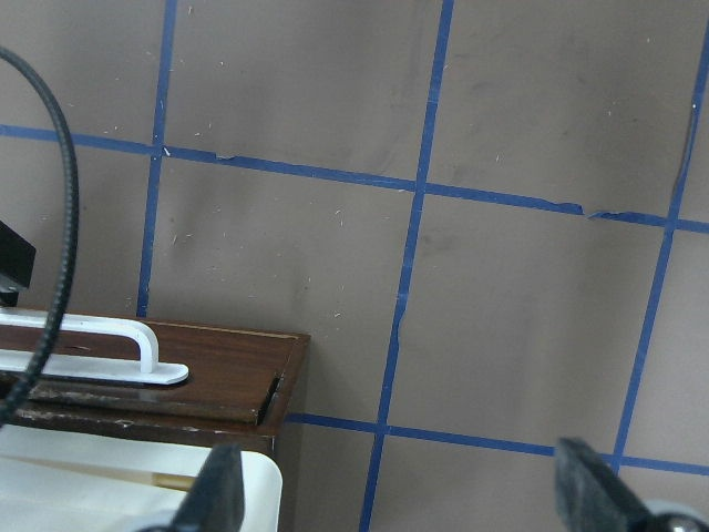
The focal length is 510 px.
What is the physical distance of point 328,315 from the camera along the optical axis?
491 mm

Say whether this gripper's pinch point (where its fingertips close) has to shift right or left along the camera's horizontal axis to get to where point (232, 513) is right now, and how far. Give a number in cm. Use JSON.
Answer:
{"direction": "left", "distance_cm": 4.4}

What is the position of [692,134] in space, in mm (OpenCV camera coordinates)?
(309, -122, 469)

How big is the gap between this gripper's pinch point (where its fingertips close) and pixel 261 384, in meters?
0.217

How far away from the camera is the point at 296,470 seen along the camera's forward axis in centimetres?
51.2

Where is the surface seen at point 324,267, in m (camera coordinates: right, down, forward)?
(-0.030, 0.000, 0.485)

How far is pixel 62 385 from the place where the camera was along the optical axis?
1.077 feet

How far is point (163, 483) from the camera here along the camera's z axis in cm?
28.8

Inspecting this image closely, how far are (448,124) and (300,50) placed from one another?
148mm

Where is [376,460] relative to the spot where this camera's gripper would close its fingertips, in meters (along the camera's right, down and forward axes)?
(0.008, 0.134, 0.352)

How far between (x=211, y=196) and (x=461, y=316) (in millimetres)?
261

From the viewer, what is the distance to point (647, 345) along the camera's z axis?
496 mm

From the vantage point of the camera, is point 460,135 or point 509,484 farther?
point 509,484

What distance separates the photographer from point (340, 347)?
49.6cm

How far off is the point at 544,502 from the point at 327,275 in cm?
31.8

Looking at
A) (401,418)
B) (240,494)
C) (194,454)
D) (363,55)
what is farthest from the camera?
(401,418)

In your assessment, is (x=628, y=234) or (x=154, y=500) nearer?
(x=154, y=500)

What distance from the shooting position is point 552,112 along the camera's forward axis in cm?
46.6

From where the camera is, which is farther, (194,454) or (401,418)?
(401,418)

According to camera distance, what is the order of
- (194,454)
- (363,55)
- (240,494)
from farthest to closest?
(363,55), (194,454), (240,494)

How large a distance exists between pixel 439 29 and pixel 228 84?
19.4cm

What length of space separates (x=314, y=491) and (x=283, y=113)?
0.368 metres

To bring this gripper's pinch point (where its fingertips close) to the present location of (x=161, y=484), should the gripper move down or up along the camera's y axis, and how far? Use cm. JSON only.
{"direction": "down", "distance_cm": 6.5}

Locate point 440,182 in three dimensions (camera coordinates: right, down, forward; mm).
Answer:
(78, -79, 475)

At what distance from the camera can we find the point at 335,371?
0.499 m

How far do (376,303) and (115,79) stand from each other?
1.024ft

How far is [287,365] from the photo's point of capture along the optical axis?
1.323 feet
